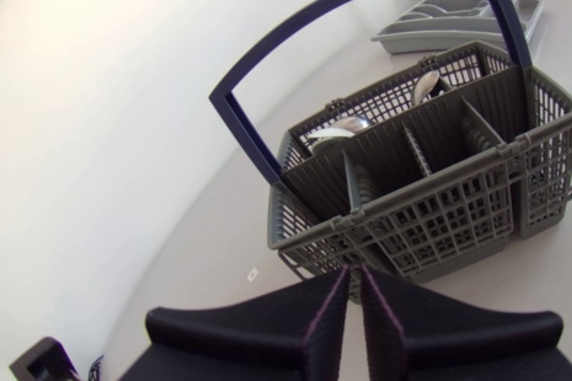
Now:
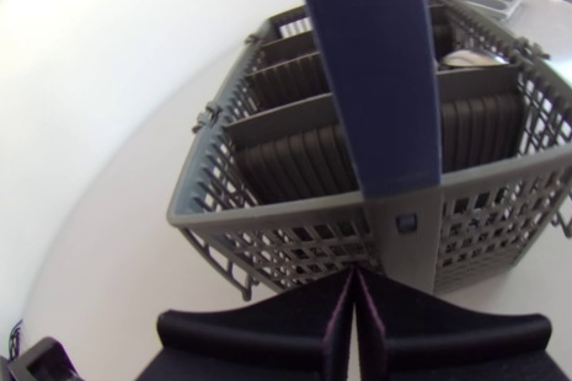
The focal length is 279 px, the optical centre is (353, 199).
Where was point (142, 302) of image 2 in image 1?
hidden
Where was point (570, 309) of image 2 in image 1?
[567, 349]
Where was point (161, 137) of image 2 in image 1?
[229, 198]
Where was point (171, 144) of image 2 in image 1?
[240, 206]
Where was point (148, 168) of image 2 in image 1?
[222, 229]
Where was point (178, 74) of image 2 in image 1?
hidden
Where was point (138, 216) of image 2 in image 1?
[219, 274]
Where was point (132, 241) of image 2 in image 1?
[215, 295]
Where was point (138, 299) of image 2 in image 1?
hidden
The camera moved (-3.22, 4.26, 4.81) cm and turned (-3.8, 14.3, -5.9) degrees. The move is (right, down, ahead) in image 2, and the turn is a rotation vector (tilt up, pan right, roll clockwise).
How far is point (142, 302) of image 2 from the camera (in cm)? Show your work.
Match in image 1: hidden, so can't triangulate
Depth ≈ 19.9 cm
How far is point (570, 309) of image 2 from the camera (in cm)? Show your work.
Match in image 1: (567, 349)
Lens distortion: too large to triangulate
Depth ≈ 12.7 cm
